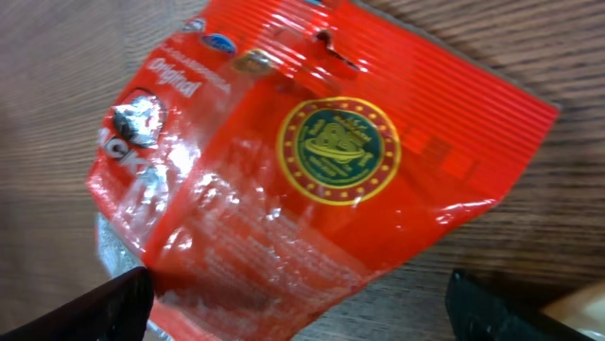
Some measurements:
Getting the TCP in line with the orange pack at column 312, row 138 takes 0.3 cm to the right and 4.6 cm up.
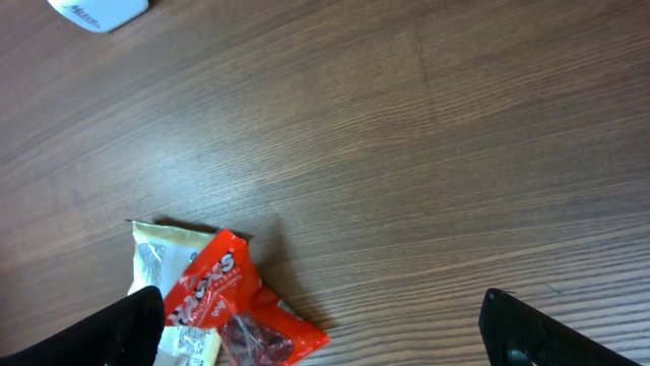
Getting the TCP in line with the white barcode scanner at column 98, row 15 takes 25.5 cm to the left and 8.9 cm up.
